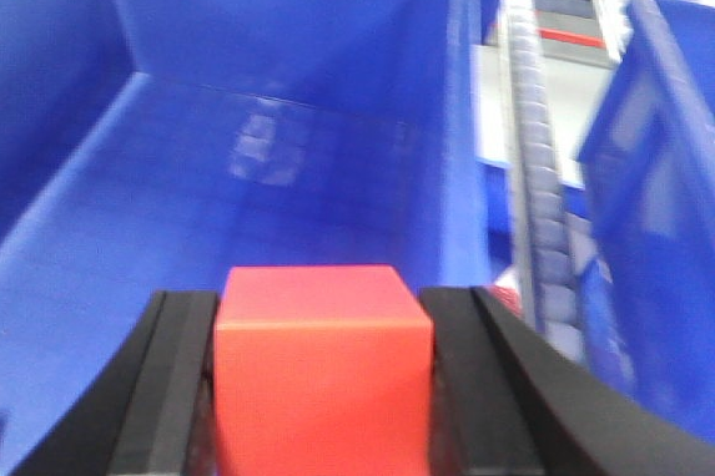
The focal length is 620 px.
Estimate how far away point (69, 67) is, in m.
0.548
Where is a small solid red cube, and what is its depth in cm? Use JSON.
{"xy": [325, 345], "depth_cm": 9.4}
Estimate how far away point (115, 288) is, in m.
0.438
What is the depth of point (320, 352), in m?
0.094
